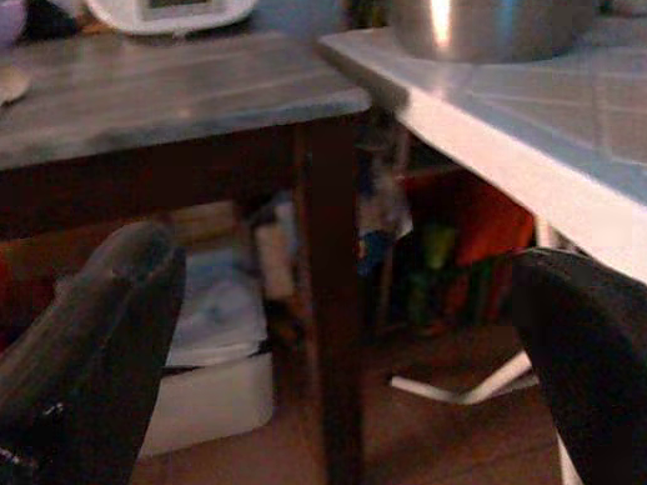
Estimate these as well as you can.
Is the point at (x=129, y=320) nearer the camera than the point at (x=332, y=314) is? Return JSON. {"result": true}
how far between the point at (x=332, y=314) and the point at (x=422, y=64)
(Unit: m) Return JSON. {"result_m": 0.303}
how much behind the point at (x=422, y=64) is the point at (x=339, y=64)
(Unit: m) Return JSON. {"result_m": 0.098}
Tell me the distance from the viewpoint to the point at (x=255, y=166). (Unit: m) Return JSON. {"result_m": 0.467}
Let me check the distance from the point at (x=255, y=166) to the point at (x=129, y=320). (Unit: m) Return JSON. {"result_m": 0.405}
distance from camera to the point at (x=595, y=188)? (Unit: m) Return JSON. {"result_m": 0.281}
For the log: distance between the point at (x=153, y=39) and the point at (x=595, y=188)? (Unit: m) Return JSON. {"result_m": 0.715}
